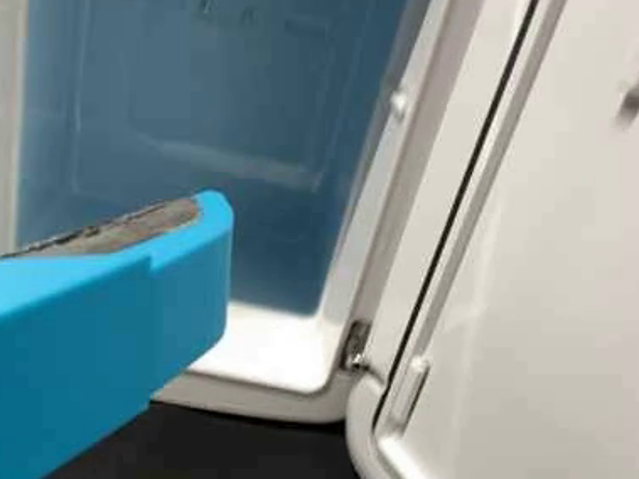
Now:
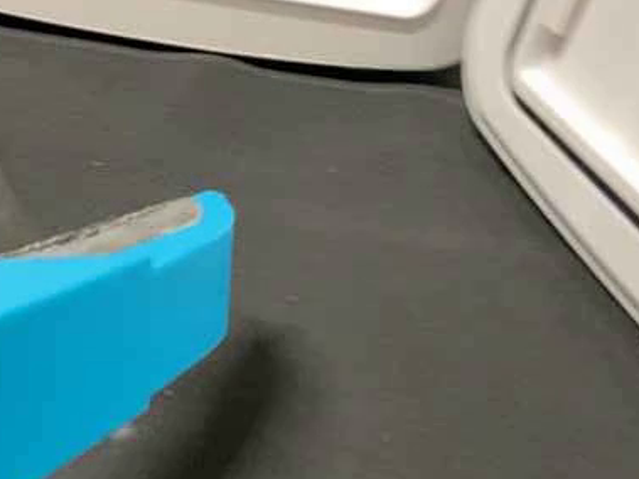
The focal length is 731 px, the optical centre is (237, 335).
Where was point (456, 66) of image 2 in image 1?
[341, 422]
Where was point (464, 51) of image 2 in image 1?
[346, 418]
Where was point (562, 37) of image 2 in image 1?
[403, 424]
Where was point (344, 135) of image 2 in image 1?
[264, 470]
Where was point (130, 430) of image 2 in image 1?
out of view
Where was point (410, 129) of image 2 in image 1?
[310, 467]
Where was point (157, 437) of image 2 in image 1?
out of view
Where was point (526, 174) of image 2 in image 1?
out of view
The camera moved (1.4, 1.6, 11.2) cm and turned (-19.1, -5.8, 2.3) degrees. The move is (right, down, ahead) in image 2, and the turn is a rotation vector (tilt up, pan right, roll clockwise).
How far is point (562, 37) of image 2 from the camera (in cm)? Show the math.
In image 1: (403, 424)
Lens distortion: small
With the camera's turn undone = (403, 424) rotated by (19.1, 5.8, -2.3) degrees = (486, 168)
Disparity in y = 168 - 37 = 131 px
Pixels from centre = 168 - 335 = -167 px
Depth = (focal length · move down - pixels from centre · move ahead) / disparity = (731 · 1.6 - (-167) · 11.2) / 131 = (1169.6 - (-1870.4)) / 131 = 3040 / 131 = 23.2 cm
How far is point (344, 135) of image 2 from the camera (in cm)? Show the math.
In image 1: (264, 470)
Lens distortion: small
With the camera's turn undone = (264, 470) rotated by (19.1, 5.8, -2.3) degrees = (339, 221)
Disparity in y = 221 - 135 = 86 px
Pixels from centre = 221 - 335 = -114 px
Depth = (focal length · move down - pixels from centre · move ahead) / disparity = (731 · 1.6 - (-114) · 11.2) / 86 = (1169.6 - (-1276.8)) / 86 = 2446.4 / 86 = 28.4 cm
